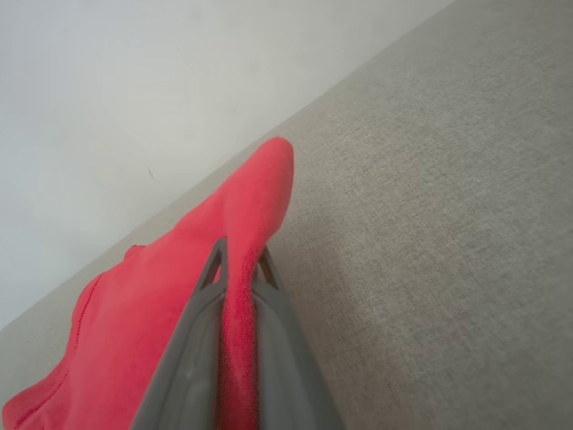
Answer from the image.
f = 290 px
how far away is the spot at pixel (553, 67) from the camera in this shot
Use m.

Estimated at 0.176 m.

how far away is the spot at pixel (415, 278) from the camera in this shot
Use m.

Estimated at 0.138 m.

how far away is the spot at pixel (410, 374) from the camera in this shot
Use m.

Estimated at 0.119 m.

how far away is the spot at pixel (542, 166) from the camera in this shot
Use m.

Estimated at 0.145 m.

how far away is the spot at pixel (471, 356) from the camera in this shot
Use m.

Estimated at 0.116 m.

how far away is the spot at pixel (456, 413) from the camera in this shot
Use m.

Estimated at 0.108 m.

